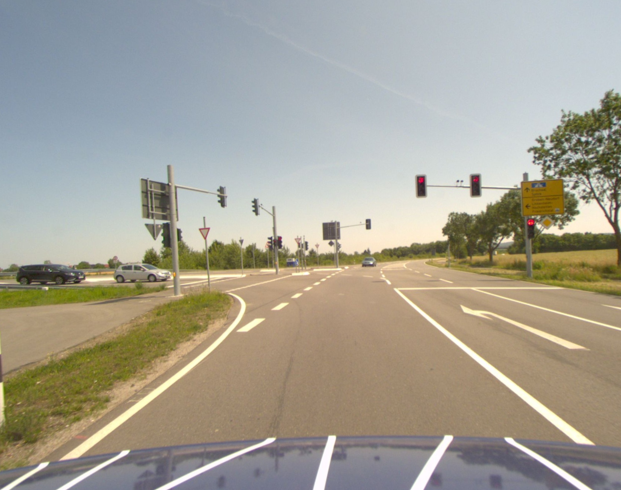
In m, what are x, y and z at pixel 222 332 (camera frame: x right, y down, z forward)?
(-2.00, 2.04, 7.97)

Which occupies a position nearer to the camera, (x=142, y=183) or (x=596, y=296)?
(x=596, y=296)

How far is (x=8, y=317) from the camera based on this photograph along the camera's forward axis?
46.5ft

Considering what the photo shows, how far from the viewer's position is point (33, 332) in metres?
10.4

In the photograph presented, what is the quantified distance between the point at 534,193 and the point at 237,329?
18.6 m

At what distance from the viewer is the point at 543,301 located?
35.8 feet

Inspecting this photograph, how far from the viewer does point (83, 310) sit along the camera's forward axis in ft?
47.7

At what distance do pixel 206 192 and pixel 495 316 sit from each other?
53.1ft

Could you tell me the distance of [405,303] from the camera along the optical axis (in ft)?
37.2

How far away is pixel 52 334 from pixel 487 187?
2079 centimetres

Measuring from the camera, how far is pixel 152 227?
16.0m

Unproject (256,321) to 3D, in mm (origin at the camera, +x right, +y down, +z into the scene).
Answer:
(-1415, 2061, 9239)

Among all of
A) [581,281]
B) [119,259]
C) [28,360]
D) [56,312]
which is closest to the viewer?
[28,360]

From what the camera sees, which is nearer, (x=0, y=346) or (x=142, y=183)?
(x=0, y=346)

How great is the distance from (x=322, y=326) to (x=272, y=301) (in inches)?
217

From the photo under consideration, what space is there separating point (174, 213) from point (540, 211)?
1945cm

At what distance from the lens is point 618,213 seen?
22.9 meters

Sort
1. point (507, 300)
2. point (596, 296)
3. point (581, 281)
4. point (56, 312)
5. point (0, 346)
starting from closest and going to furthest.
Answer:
point (0, 346)
point (507, 300)
point (596, 296)
point (56, 312)
point (581, 281)

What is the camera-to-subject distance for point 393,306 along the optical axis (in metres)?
10.8

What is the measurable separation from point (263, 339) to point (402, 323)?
3357 millimetres

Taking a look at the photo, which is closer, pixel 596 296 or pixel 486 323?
pixel 486 323

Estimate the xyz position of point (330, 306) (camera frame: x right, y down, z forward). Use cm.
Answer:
(70, 207, 1130)

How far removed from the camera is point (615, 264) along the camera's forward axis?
24.7m
